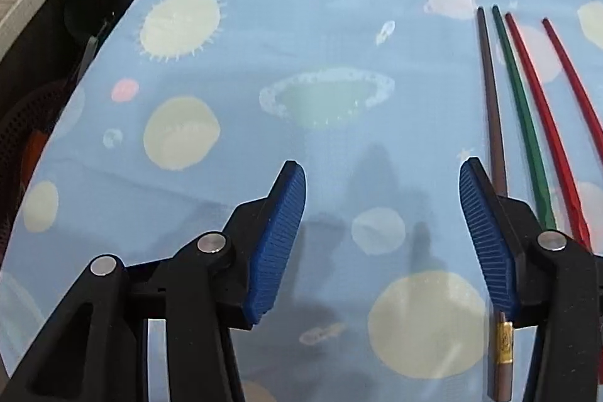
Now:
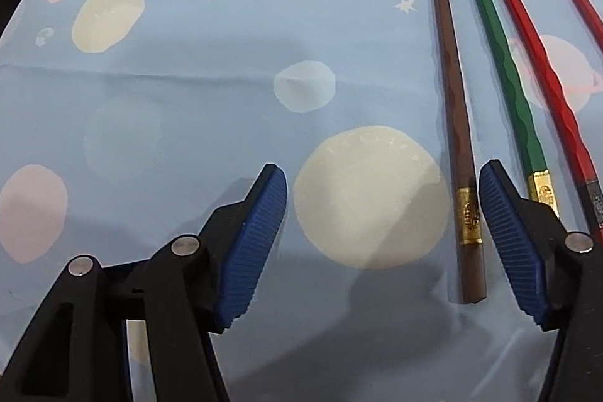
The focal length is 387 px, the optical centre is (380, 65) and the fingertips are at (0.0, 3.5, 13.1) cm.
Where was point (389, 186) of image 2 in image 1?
[438, 316]
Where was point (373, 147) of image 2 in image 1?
[431, 286]
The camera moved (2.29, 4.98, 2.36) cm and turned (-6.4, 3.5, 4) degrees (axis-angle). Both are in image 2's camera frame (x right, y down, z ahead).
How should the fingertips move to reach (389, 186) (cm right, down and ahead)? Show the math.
Match in image 1: (438, 316)
Lens distortion: too large to triangulate
Depth ≈ 13.0 cm
Right of the camera = (x − centre x) × depth ÷ focal length = (389 − 380) × 13.0 ÷ 387 = 0.3 cm
Down from the camera = (y − centre y) × depth ÷ focal length = (186 − 65) × 13.0 ÷ 387 = 4.1 cm
Offset = (right, down, depth) − fingertips = (0.3, 4.1, 13.0) − (0.0, 3.5, 13.1) = (0.3, 0.6, -0.1) cm
Between the fingers? yes
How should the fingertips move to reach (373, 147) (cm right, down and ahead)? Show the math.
Match in image 1: (431, 286)
Lens distortion: too large to triangulate
Depth ≈ 13.8 cm
Right of the camera = (x − centre x) × depth ÷ focal length = (373 − 380) × 13.8 ÷ 387 = -0.2 cm
Down from the camera = (y − centre y) × depth ÷ focal length = (147 − 65) × 13.8 ÷ 387 = 2.9 cm
Offset = (right, down, depth) − fingertips = (-0.2, 2.9, 13.8) − (0.0, 3.5, 13.1) = (-0.2, -0.6, 0.7) cm
Between the fingers? maybe
